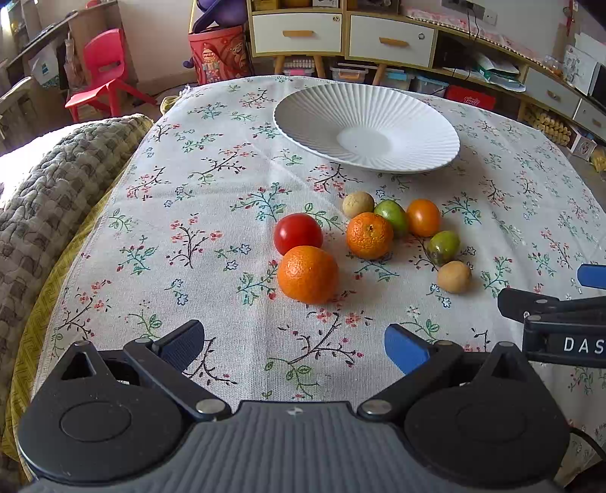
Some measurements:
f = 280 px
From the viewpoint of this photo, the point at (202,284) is 20.6 cm away.
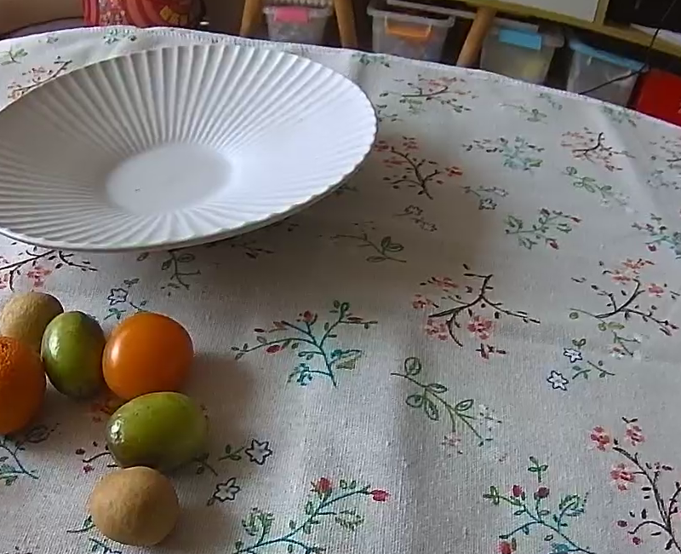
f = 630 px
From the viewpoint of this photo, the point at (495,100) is 45.1 cm away.
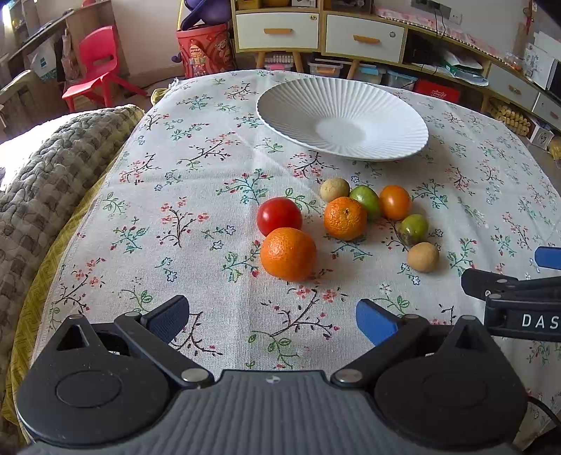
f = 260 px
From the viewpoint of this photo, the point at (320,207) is 24.1 cm away.
